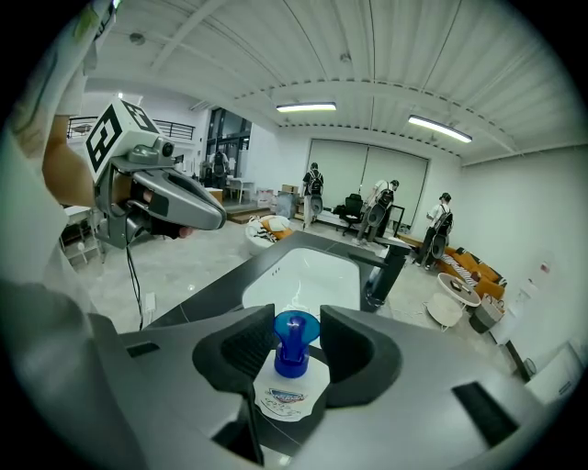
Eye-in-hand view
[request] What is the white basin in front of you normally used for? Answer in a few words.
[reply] Washing things
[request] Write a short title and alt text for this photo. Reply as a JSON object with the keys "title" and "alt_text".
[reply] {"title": "Gripper holding a bottle at a sink", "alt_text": "Fisheye view from a gripper holding a white bottle with a blue top beside a white basin, with another handheld gripper at left and people wearing backpacks in a bright room behind."}
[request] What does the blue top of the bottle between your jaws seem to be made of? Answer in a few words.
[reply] Translucent plastic
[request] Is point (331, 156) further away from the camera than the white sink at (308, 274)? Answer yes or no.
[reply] Yes.
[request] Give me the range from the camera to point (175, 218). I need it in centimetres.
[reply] 11.2 centimeters.
